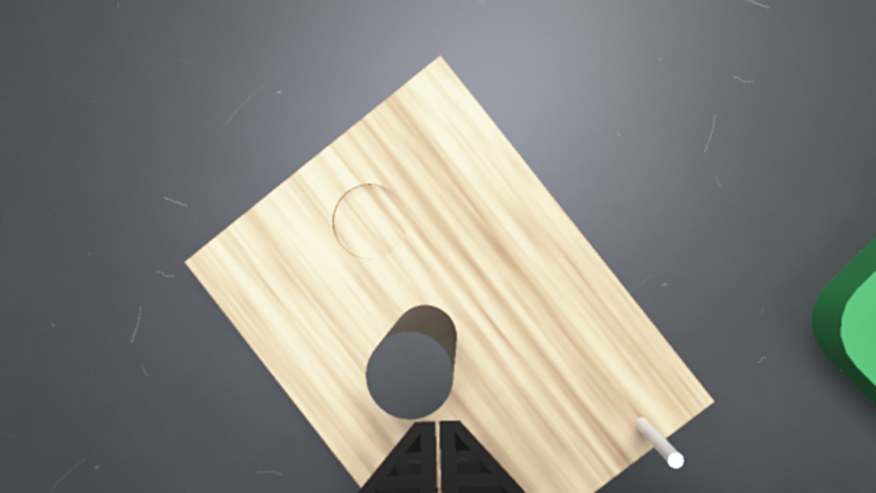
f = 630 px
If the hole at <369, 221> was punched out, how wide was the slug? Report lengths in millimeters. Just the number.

27

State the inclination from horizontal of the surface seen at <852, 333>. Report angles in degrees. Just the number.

0

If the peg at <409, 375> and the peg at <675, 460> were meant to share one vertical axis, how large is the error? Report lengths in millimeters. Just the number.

83

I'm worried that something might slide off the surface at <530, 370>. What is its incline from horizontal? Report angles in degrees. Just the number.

0

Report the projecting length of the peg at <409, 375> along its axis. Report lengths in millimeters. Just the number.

63

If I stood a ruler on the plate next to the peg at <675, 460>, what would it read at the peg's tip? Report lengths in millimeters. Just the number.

36

